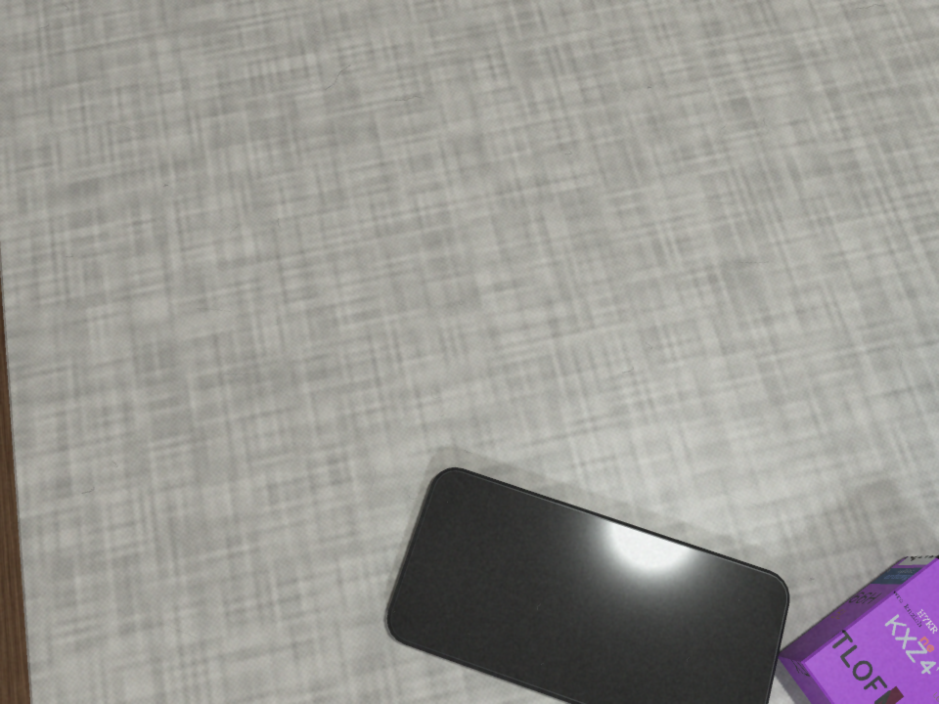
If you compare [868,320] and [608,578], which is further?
[868,320]

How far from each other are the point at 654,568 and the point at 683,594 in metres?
0.01

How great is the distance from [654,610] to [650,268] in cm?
14.8

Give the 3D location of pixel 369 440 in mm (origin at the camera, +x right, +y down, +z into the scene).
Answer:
(-43, 38, 338)

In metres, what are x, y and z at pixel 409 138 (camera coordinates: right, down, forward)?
(-0.029, -0.102, 0.378)

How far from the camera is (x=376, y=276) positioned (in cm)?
35.9

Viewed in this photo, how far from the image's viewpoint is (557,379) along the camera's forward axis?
0.34m

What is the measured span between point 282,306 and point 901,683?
28.6cm

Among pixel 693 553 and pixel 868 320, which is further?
pixel 868 320

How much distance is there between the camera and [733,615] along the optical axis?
311 mm

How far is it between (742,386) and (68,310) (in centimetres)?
30.0

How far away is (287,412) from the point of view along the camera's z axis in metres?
0.34

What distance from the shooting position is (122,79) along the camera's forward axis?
38.7 centimetres

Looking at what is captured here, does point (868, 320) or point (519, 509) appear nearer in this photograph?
point (519, 509)

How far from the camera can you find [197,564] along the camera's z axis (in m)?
0.33

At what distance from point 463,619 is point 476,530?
3.4cm

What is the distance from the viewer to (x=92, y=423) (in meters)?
0.34

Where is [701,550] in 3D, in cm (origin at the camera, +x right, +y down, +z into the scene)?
(9.3, 7.9, 31.8)

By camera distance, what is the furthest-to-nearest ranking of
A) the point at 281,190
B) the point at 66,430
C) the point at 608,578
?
the point at 281,190 → the point at 66,430 → the point at 608,578

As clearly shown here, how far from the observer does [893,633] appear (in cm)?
29.2

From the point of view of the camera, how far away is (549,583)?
31.4cm

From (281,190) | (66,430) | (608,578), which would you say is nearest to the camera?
(608,578)

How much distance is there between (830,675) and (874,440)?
0.10 metres
